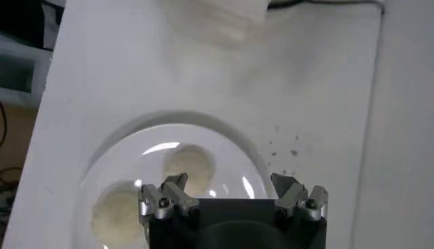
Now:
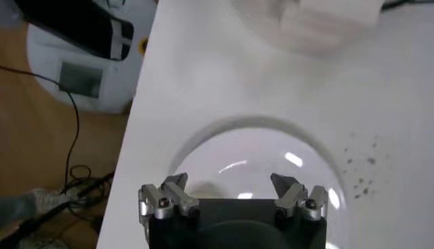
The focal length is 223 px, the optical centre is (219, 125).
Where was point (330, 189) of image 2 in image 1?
[254, 182]
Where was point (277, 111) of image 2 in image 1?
[204, 106]
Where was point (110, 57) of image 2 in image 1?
[43, 47]
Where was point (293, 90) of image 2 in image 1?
[220, 85]
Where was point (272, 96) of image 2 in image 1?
[199, 91]
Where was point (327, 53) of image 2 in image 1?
[253, 49]
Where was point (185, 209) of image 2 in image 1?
on the gripper
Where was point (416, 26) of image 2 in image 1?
[333, 27]
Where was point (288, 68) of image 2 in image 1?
[215, 63]
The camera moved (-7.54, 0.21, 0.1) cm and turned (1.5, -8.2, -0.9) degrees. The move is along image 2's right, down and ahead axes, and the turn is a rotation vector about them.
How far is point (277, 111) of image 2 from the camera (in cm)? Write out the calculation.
Same point in image 1: (204, 106)
Lens distortion: small
Corrected for the turn = (204, 106) rotated by (-1.5, 8.2, 0.9) degrees = (236, 112)
Shift in x = 236 − 277 = -41 px
Pixels from centre = 236 − 219 = 17 px
Depth = (focal length × move right − pixels from centre × move ahead) ÷ shift = (223 × (-7.54) − 17 × 0.1) ÷ (-41) = (-1681.42 − 1.7) ÷ (-41) = -1683.12 ÷ (-41) = 41.1 cm
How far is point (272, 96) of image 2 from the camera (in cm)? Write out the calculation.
Same point in image 1: (199, 91)
Lens distortion: small
Corrected for the turn = (199, 91) rotated by (-1.5, 8.2, 0.9) degrees = (231, 97)
Shift in x = 231 − 272 = -41 px
Pixels from centre = 231 − 219 = 12 px
Depth = (focal length × move right − pixels from centre × move ahead) ÷ shift = (223 × (-7.54) − 12 × 0.1) ÷ (-41) = (-1681.42 − 1.2) ÷ (-41) = -1682.62 ÷ (-41) = 41.0 cm
